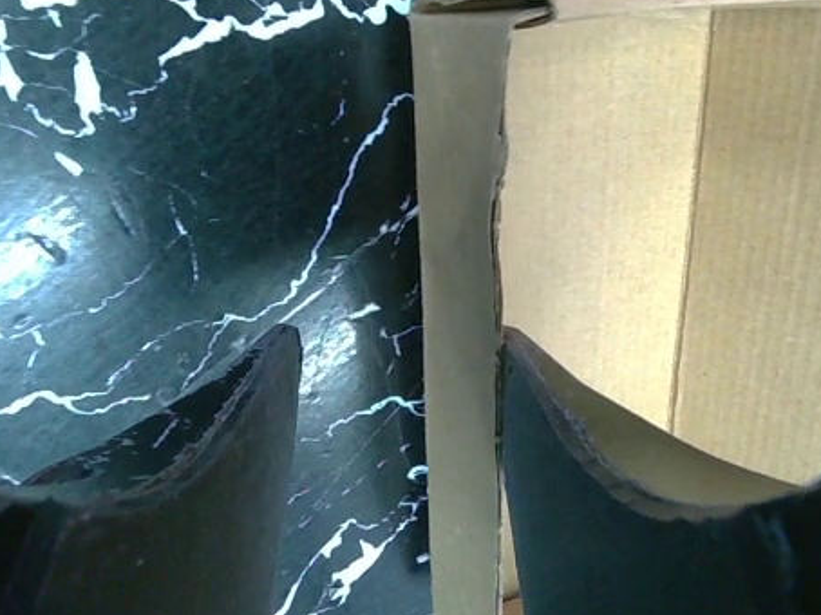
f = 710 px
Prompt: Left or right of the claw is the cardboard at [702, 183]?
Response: Right

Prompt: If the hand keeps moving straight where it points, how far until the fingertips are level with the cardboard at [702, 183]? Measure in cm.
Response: About 5.3 cm

